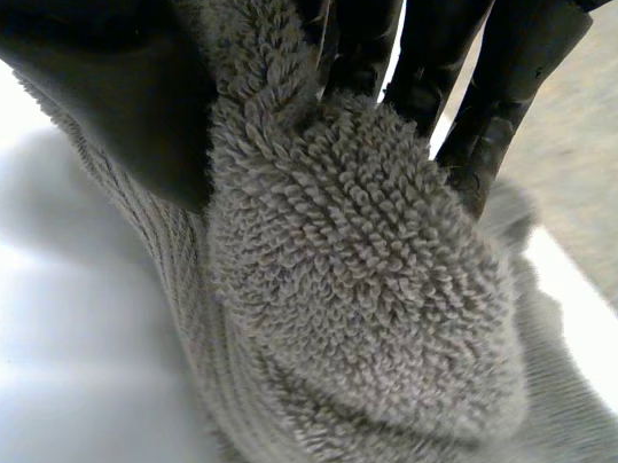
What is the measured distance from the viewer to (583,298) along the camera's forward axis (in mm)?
566

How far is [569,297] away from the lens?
0.536 meters

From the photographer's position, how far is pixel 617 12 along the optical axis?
66.9 centimetres

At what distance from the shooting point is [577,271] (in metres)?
0.646

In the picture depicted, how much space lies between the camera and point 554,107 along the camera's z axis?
2.351 feet

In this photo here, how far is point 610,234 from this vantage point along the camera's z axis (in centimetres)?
63.5

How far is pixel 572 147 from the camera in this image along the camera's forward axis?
2.256 ft
